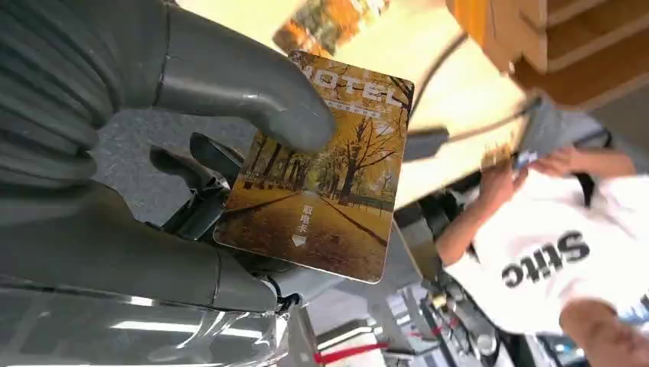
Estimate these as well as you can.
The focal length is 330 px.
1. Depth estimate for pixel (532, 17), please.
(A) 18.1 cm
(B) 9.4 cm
A
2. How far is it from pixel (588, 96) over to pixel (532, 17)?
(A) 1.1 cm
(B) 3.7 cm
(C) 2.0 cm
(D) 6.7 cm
D
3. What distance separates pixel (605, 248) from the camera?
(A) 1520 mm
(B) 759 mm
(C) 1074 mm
B
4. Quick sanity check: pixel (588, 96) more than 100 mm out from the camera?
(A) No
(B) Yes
B
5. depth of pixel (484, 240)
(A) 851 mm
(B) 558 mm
A
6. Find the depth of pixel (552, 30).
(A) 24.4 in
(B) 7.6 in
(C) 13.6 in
B
